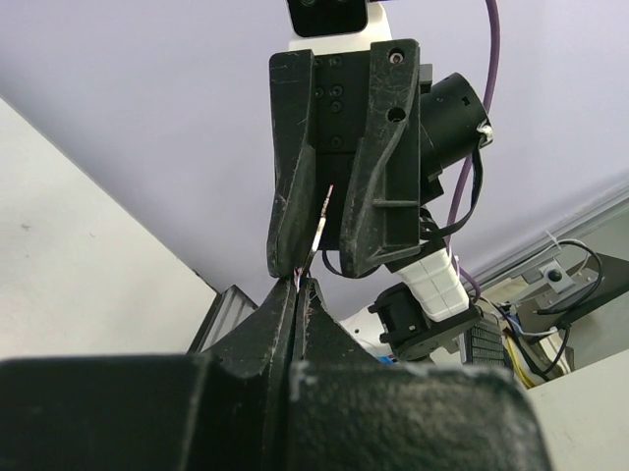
(1) Tell me the distance from the viewpoint to pixel x=590, y=127.
Solution: 65.5 centimetres.
(2) How far does pixel x=522, y=263 lie from the point of view of this shot?
Solution: 75.0 centimetres.
(3) Can you estimate how far pixel x=592, y=50 is from pixel x=590, y=127?
Solution: 12.2 centimetres.
(4) how far away is pixel x=208, y=49 from the camera in this shot
Solution: 65.9 centimetres.
(5) Quick check: how far is pixel x=529, y=282 from pixel x=522, y=263?
Solution: 4.6 centimetres.
(6) checking depth order, pixel x=592, y=50 or pixel x=529, y=282 nearer the camera?
Solution: Pixel x=592, y=50.
